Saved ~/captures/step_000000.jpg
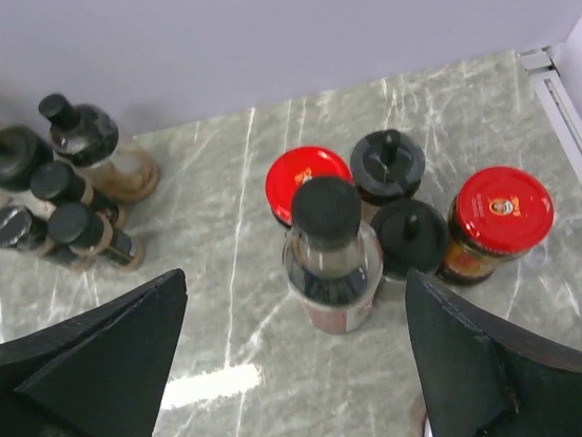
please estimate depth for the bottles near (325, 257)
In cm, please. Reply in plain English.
Somewhere near 20.4 cm.

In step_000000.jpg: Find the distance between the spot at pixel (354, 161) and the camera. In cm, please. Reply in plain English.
About 34.5 cm.

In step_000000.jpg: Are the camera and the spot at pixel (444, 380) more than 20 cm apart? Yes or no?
no

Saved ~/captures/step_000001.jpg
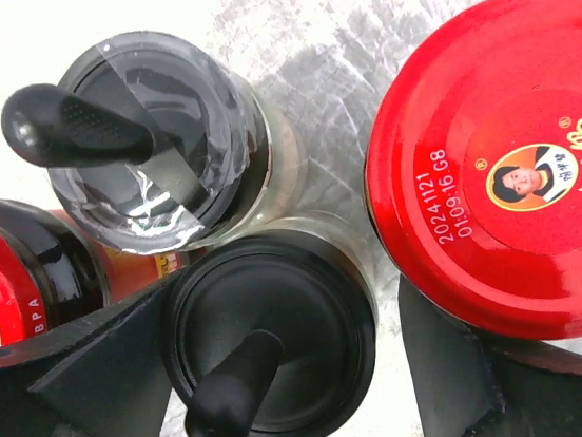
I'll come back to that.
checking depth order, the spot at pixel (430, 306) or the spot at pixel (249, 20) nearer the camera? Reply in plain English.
The spot at pixel (430, 306) sits closer.

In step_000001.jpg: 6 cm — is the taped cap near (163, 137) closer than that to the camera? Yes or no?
no

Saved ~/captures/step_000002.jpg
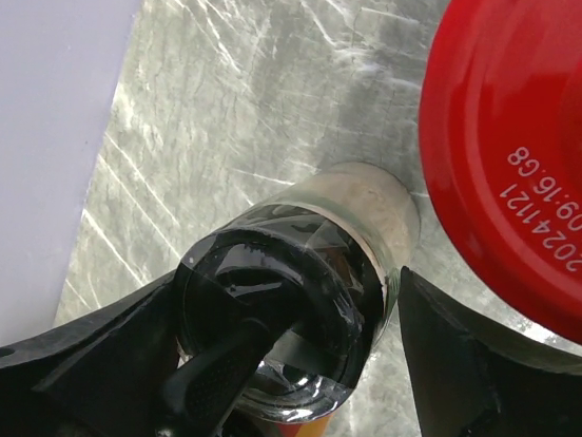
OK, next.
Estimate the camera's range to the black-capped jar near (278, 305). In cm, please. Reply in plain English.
Estimated at 11.1 cm.

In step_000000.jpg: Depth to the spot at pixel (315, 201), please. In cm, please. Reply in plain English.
That's 18.3 cm.

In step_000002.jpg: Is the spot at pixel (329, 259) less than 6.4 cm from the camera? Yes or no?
no

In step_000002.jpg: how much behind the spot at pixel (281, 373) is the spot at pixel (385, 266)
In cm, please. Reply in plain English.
2.3 cm behind.

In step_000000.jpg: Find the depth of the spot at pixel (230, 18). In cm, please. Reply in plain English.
Around 39.2 cm.

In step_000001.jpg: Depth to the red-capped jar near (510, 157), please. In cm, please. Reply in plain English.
It's about 7.4 cm away.

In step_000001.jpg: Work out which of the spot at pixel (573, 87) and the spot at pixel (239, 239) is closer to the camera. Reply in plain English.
Looks like the spot at pixel (573, 87).

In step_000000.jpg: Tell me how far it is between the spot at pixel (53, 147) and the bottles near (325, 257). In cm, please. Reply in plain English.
I'd say 31.1 cm.

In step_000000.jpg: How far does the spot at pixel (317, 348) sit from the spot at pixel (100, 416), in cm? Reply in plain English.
roughly 32.8 cm

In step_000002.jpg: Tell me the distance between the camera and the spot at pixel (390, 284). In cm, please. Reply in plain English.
The depth is 13.7 cm.

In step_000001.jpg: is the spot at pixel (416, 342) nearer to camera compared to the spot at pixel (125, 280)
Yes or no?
yes

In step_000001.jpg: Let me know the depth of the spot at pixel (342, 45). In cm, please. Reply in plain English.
Somewhere near 21.1 cm.

